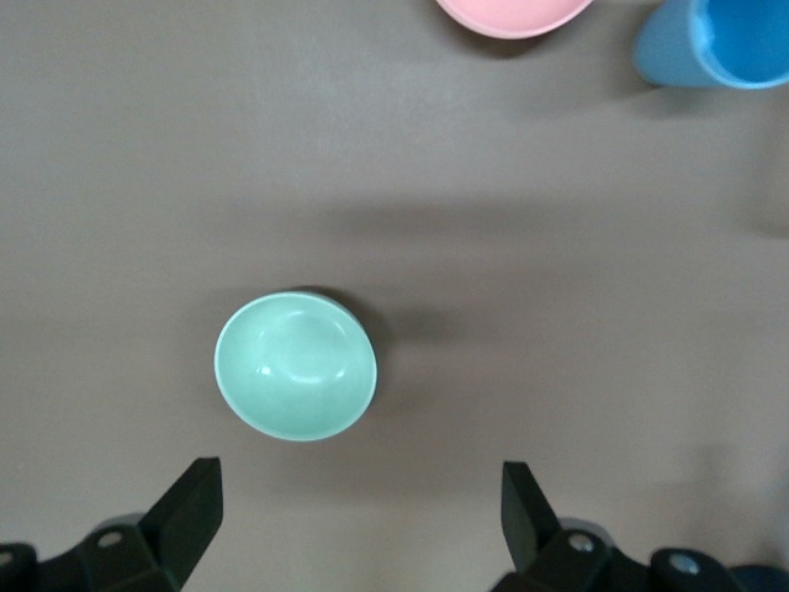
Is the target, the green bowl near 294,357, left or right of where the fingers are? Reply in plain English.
The lateral correction needed for the green bowl near 294,357 is to the left.
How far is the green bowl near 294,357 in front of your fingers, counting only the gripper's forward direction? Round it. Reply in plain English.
Measured along the approach axis, the fingertips are short of the green bowl near 294,357 by 28 cm.
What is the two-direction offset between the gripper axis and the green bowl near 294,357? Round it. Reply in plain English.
The in-plane displacement from the gripper axis to the green bowl near 294,357 amounts to 8 cm to the left and 3 cm down.
